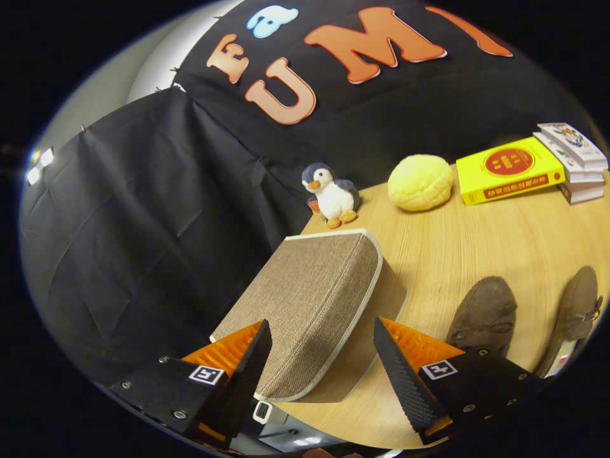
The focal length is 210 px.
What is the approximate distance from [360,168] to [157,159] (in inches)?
36.35

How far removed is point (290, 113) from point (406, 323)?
34.02 inches

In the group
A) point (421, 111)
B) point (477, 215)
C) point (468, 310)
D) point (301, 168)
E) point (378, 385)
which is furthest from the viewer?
point (301, 168)

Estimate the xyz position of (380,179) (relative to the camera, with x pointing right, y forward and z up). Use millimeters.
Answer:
(289, 747, 221)

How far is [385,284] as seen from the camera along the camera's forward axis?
0.255 metres

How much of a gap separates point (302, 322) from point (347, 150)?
725mm

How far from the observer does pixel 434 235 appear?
0.364 metres

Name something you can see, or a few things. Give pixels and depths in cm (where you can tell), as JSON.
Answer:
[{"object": "round yellow bun-shaped cushion", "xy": [420, 182], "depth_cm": 38.7}, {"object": "storage box", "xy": [305, 305], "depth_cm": 20.8}, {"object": "small plush penguin", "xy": [331, 194], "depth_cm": 60.3}, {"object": "wooden table", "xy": [480, 248], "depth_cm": 26.2}, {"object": "yellow book", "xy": [509, 168]}]

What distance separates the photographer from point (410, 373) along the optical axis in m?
0.062

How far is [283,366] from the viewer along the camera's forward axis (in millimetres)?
156

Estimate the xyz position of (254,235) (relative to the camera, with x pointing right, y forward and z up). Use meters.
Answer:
(-0.254, 1.026, -0.033)

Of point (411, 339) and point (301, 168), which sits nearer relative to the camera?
point (411, 339)

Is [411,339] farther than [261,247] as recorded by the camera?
No

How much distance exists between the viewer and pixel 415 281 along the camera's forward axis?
0.316 metres

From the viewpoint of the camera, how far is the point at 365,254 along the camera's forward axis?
0.234 m

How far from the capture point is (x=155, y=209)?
28.68 inches

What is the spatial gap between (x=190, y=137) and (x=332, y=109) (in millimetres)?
722

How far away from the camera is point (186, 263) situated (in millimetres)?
775
